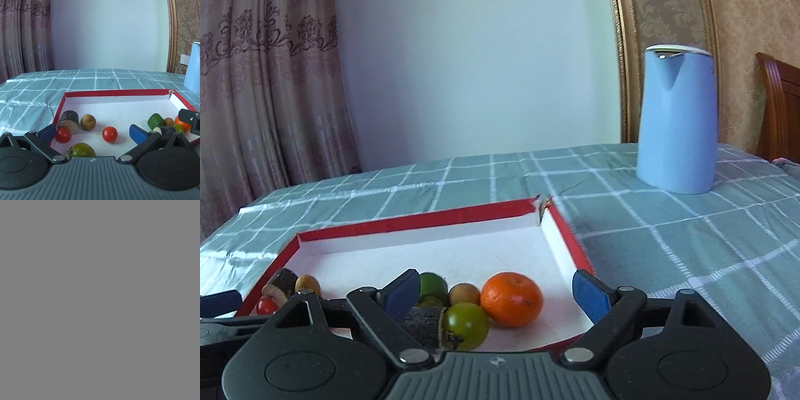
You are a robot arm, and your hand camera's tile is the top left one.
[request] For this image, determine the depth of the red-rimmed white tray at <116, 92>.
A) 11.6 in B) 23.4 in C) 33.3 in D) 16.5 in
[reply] A
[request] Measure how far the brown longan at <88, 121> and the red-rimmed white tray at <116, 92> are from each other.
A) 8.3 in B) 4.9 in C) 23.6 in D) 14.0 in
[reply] B
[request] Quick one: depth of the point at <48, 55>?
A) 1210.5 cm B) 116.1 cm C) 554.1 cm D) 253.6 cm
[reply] B
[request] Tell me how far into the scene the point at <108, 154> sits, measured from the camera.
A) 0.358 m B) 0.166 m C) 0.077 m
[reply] B
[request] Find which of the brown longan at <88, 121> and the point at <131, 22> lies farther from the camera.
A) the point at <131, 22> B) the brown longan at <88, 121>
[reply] A
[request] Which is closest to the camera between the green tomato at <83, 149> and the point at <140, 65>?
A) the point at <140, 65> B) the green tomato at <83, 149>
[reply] B
